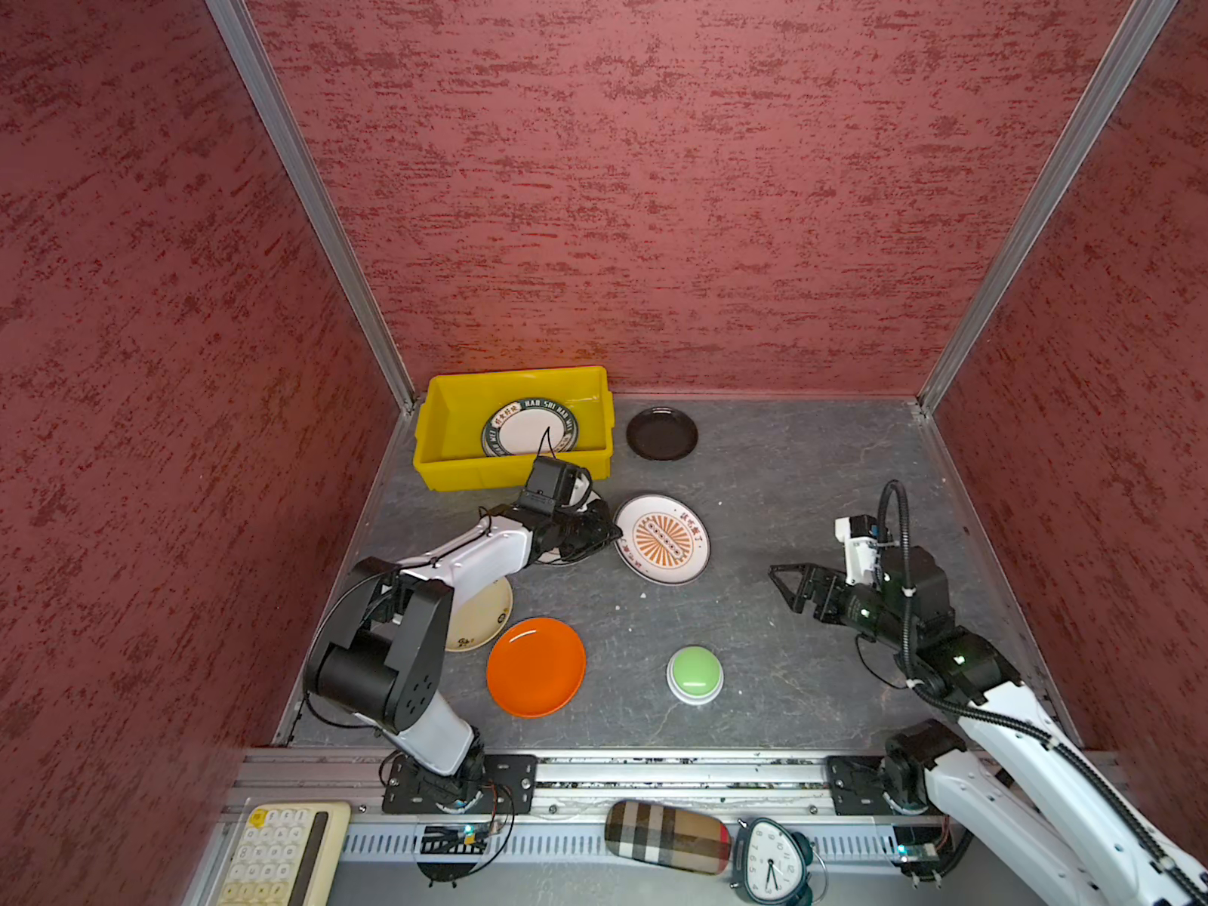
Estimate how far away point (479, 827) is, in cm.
71.5
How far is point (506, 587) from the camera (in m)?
0.928
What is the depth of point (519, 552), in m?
0.646
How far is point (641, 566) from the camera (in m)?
0.906
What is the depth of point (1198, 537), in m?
0.669
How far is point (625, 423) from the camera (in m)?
1.187
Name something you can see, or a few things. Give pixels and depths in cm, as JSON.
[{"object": "small black dish", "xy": [660, 432], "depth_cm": 116.7}, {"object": "yellow plastic bin", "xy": [451, 454], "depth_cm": 113.0}, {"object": "green push button", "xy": [694, 675], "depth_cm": 83.2}, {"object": "aluminium mounting rail", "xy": [580, 783], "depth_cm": 76.5}, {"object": "beige calculator", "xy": [281, 843], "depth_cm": 68.8}, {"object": "plaid glasses case", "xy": [654, 833], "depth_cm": 69.0}]
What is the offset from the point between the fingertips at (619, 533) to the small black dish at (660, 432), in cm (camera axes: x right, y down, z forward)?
7.6, -17.9, 24.1
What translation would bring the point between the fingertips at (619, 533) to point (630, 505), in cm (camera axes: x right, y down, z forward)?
1.7, -4.3, 3.9
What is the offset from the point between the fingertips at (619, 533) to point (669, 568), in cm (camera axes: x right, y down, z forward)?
8.5, 6.1, 0.3
